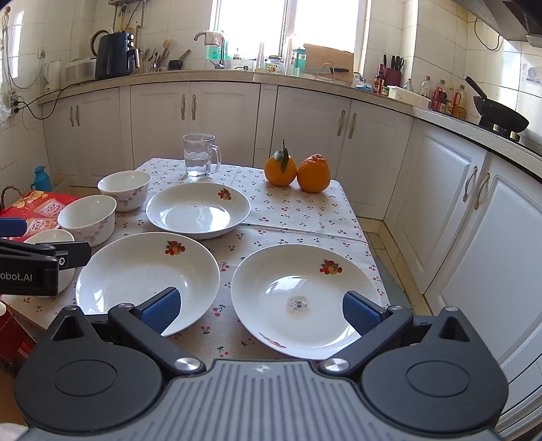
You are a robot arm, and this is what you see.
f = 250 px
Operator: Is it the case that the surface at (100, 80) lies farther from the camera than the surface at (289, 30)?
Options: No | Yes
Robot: No
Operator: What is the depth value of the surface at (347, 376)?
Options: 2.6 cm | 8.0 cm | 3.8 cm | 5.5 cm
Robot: 5.5 cm
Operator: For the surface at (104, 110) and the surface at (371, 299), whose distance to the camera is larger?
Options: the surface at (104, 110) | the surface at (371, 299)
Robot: the surface at (104, 110)
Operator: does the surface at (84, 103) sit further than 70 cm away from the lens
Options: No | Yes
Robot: Yes
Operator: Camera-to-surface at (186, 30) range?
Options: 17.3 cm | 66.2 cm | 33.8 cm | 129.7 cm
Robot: 129.7 cm
